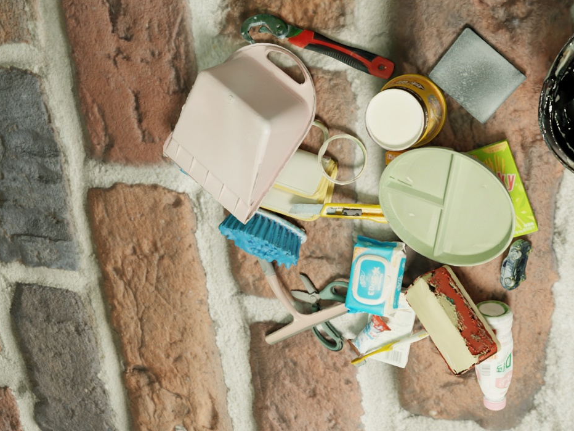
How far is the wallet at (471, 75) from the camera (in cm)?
87.9
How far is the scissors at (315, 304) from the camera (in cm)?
109.7
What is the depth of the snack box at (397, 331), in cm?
105.8
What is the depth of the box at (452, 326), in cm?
94.6
